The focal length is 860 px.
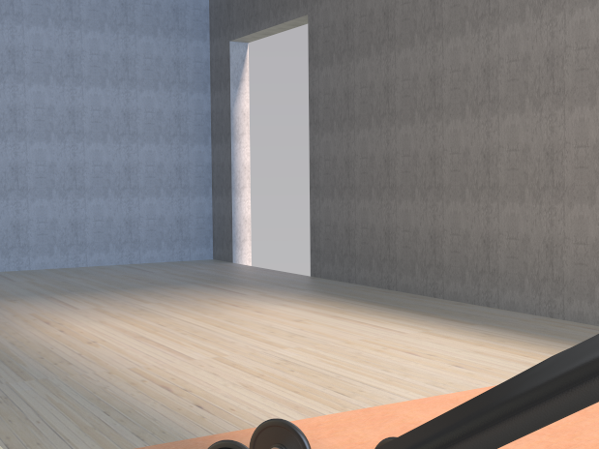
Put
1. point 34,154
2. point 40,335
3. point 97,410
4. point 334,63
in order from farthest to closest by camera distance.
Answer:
point 34,154
point 334,63
point 40,335
point 97,410

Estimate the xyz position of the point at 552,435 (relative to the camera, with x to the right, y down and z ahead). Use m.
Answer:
(0.73, 0.61, 2.45)

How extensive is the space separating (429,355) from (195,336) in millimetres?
1190

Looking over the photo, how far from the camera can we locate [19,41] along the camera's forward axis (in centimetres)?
748

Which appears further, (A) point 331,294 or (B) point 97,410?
(A) point 331,294

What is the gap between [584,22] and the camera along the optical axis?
4.33m

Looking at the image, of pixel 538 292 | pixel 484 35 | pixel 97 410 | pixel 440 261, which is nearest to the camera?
pixel 97 410

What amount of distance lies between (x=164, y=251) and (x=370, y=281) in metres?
2.78

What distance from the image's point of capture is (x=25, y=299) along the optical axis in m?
5.64

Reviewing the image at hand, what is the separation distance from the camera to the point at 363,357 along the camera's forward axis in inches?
143

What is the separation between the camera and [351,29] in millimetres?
6183

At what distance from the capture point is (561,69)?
14.6ft

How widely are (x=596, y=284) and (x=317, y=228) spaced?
2.76m

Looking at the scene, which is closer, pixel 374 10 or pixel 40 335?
pixel 40 335

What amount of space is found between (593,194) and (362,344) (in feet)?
4.77

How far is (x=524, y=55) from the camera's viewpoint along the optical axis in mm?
4700

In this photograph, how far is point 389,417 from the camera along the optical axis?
268 centimetres

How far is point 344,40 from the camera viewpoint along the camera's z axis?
6.28 metres

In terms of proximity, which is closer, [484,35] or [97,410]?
[97,410]

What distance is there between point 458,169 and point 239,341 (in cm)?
193

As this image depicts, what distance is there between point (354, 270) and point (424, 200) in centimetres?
98

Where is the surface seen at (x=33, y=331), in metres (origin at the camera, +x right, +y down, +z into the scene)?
(-1.35, 0.54, 4.40)

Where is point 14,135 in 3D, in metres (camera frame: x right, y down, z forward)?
(-2.45, -0.76, 7.49)
